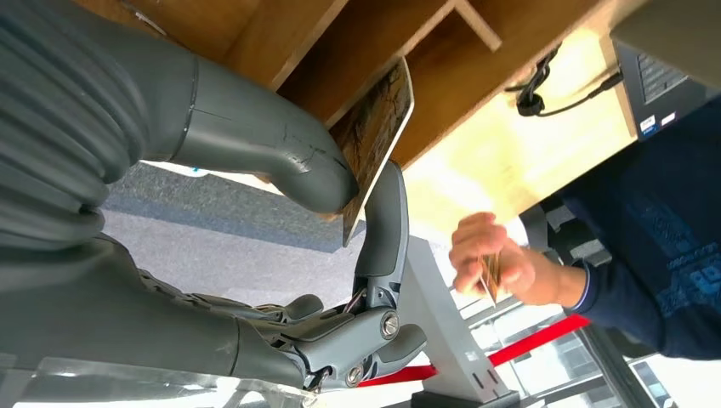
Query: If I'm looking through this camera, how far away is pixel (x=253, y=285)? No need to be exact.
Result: 228 cm
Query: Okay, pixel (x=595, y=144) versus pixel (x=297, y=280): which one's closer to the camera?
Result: pixel (x=595, y=144)
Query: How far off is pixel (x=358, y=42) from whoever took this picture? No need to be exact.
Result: 14 cm
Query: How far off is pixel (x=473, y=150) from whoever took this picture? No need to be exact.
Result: 40 cm
